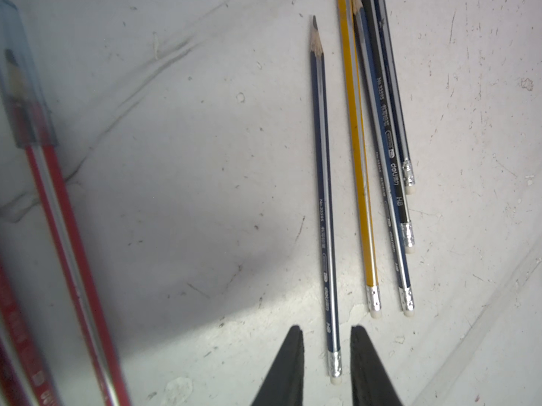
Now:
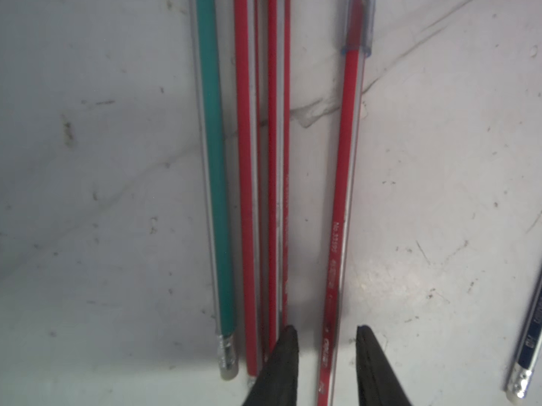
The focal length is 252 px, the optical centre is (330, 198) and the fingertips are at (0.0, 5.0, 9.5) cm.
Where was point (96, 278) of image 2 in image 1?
out of view
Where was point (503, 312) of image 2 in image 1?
[301, 311]
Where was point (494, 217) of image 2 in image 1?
[259, 237]
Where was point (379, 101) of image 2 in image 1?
[94, 176]
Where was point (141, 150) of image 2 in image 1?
out of view
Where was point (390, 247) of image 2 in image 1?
[160, 297]
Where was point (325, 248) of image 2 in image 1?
[84, 324]
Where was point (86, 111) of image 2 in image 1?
out of view
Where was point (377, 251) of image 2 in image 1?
[147, 306]
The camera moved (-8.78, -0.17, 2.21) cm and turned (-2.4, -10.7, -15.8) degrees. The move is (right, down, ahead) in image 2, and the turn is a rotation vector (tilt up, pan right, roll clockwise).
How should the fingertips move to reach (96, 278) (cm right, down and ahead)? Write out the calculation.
In image 1: out of view, so can't triangulate
Depth by eye ~ 9.0 cm
Right of the camera ~ -8.4 cm
Down from the camera ~ 2.7 cm
Offset = (right, down, depth) - fingertips = (-8.4, 2.7, 9.0) - (0.0, 5.0, 9.5) = (-8.4, -2.3, -0.5) cm
Between the fingers? no
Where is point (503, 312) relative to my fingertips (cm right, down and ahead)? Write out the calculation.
In image 1: (301, 311)
Lens distortion: small
Without the rotation = (301, 311) rotated by (2.4, 10.7, 15.8) degrees = (320, 292)
Disparity in x = 320 - 503 = -183 px
Pixels from centre = 320 - 330 = -10 px
Depth = (focal length * move right - pixels from centre * move ahead) / disparity = (252 * (-8.78) - (-10) * 2.21) / (-183) = (-2212.56 - (-22.1)) / (-183) = -2190.46 / (-183) = 12.0 cm
Right of the camera ~ 8.3 cm
Down from the camera ~ 5.1 cm
Offset = (right, down, depth) - fingertips = (8.3, 5.1, 12.0) - (0.0, 5.0, 9.5) = (8.3, 0.1, 2.5) cm
Between the fingers? no
